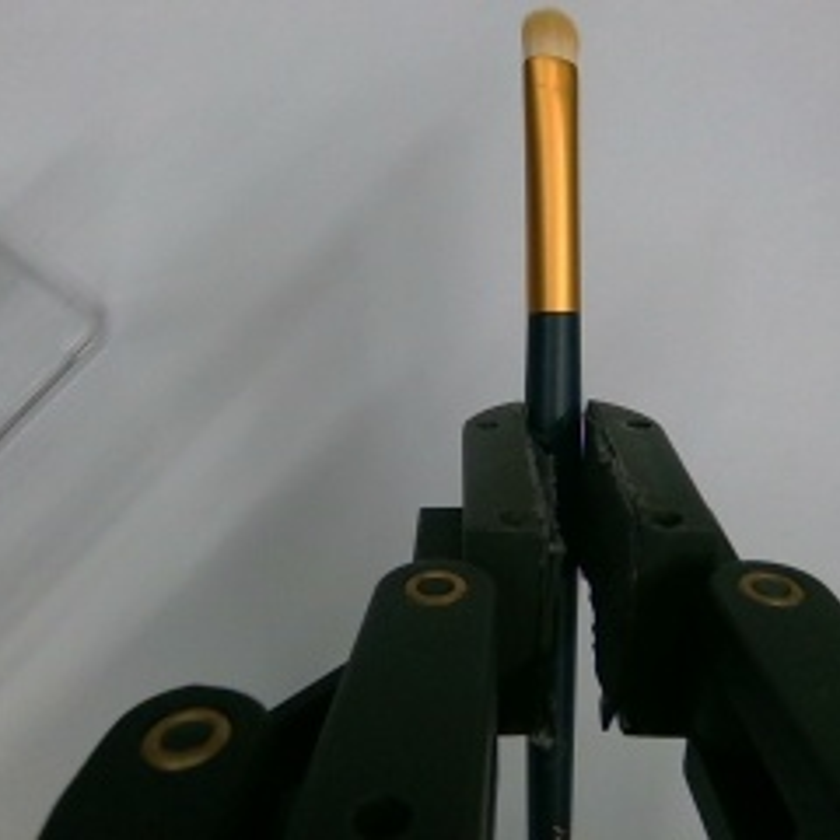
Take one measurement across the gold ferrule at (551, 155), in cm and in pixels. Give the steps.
True size ≈ 3.0 cm
Edges: (549, 57), (555, 309)
Apparent size = sqrt((555 - 549)^2 + (309 - 57)^2) = 252 px
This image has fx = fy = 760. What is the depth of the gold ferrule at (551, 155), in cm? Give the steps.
Distance from the camera = focal length * true size / apparent size = 760 * 3.0 / 252 = 9.0 cm
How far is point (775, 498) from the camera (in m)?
0.169
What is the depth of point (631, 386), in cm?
17.3
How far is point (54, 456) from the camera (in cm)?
16.4
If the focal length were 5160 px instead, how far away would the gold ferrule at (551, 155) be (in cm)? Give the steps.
Distance from the camera = focal length * true size / apparent size = 5160 * 3.0 / 252 = 61.4 cm
